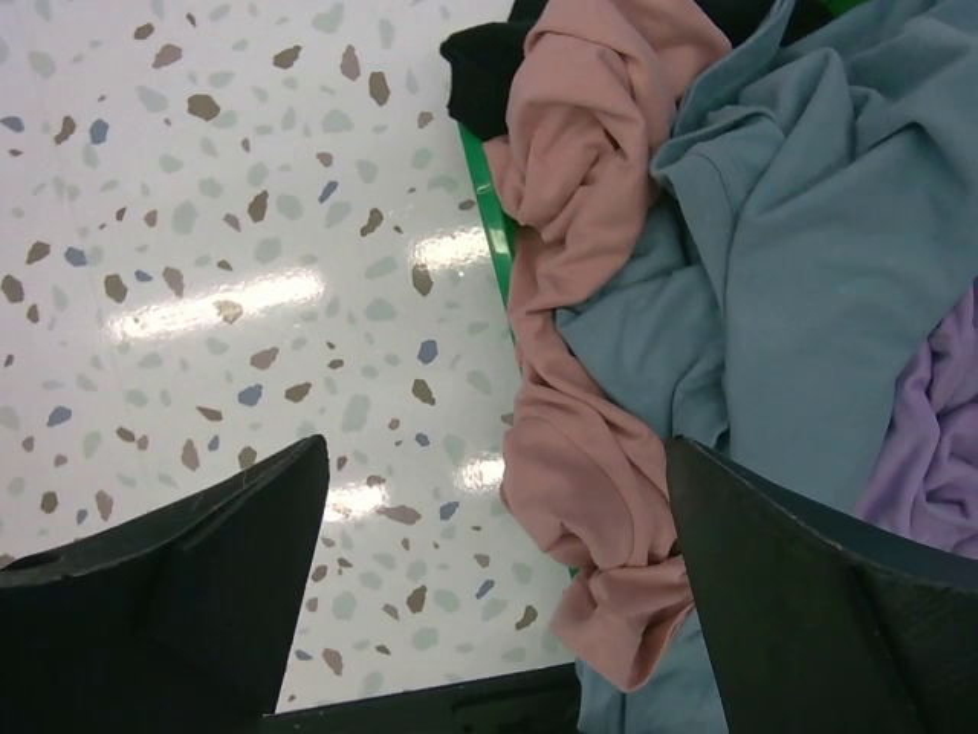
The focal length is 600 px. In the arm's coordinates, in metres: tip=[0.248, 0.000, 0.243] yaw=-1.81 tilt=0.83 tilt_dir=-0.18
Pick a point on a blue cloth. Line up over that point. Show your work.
Blue cloth: pixel (758, 328)
Where the gripper would land: (519, 398)
Offset right in the picture ~ 0.103 m
Offset up in the picture ~ 0.033 m
Picture right, in the arm's axes = (cos(yaw), sin(yaw)) = (cos(-1.81), sin(-1.81)) = (-0.237, -0.972)
Picture up, in the arm's axes = (-sin(yaw), cos(yaw)) = (0.972, -0.237)
Move = offset right * picture right + offset up * picture up = 0.103 * (-0.237, -0.972) + 0.033 * (0.972, -0.237) = (0.008, -0.108) m
Goal = tip + move = (0.248, 0.000) + (0.008, -0.108) = (0.256, -0.108) m
Length of the move = sqrt(0.008**2 + (-0.108)**2) = 0.108 m
Lined up before the move (within 0.02 m)? 0.108 >= 0.02, so no
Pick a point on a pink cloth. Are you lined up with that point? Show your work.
Pink cloth: pixel (605, 72)
Where the gripper would land: (519, 398)
Offset right in the picture ~ 0.036 m
Offset up in the picture ~ 0.135 m
Picture right, in the arm's axes = (cos(yaw), sin(yaw)) = (cos(-1.81), sin(-1.81)) = (-0.237, -0.972)
Picture up, in the arm's axes = (-sin(yaw), cos(yaw)) = (0.972, -0.237)
Move = offset right * picture right + offset up * picture up = 0.036 * (-0.237, -0.972) + 0.135 * (0.972, -0.237) = (0.123, -0.067) m
Goal = tip + move = (0.248, 0.000) + (0.123, -0.067) = (0.371, -0.067) m
Length of the move = sqrt(0.123**2 + (-0.067)**2) = 0.140 m
Lined up (within 0.02 m)? 0.140 >= 0.02, so no
